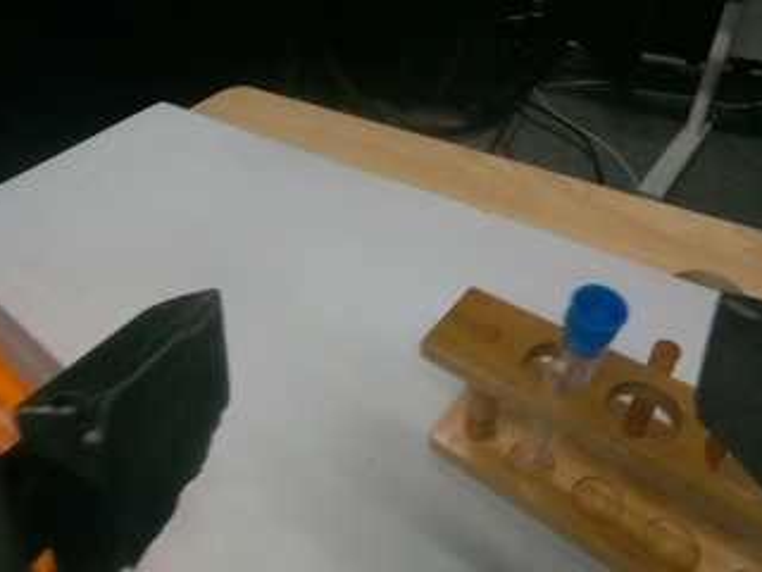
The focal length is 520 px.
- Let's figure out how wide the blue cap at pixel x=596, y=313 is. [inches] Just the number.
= 0.5
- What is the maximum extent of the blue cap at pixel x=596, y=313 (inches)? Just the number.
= 0.8
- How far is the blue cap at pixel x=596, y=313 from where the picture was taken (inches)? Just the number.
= 5.7
